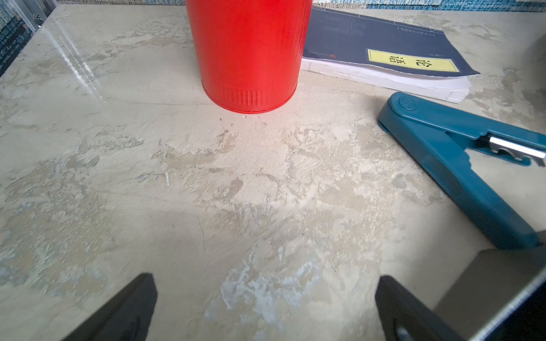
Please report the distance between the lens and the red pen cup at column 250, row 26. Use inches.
6.1 inches

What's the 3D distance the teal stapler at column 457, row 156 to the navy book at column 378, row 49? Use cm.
13.8 centimetres

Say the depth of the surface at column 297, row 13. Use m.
0.156 metres

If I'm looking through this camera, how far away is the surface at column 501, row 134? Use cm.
20.2 centimetres

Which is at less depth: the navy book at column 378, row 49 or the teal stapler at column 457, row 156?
the teal stapler

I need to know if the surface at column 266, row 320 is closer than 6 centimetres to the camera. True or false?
false

